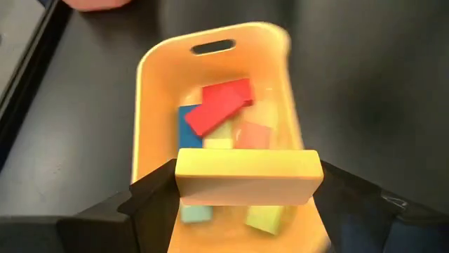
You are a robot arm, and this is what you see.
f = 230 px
How far must the fingertips go to be at the yellow bar block at pixel column 247, row 175 in centimeters?

From the end effector fingertips to the yellow bar block at pixel column 247, row 175 it is 1.7cm.

